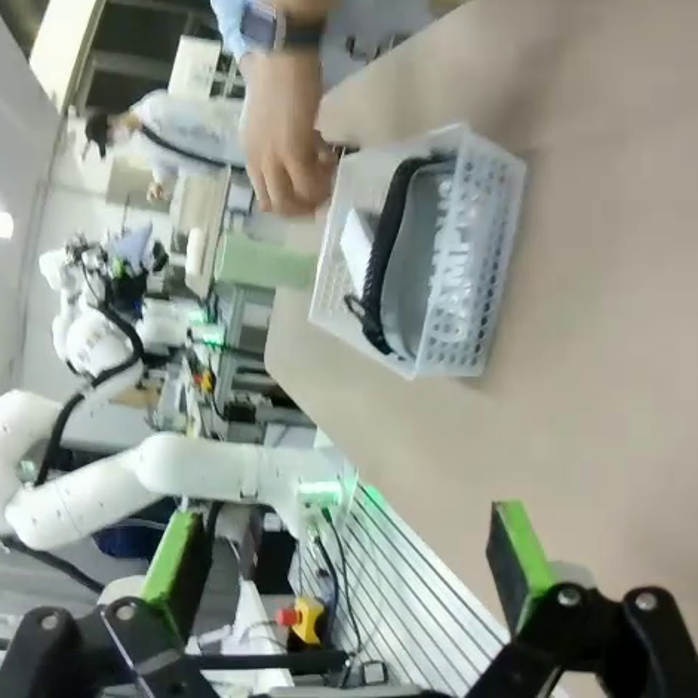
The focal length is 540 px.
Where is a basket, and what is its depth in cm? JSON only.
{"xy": [476, 254], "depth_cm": 42.0}
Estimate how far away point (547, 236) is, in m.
0.391
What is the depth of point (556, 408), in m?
0.363
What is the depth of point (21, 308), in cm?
450.7
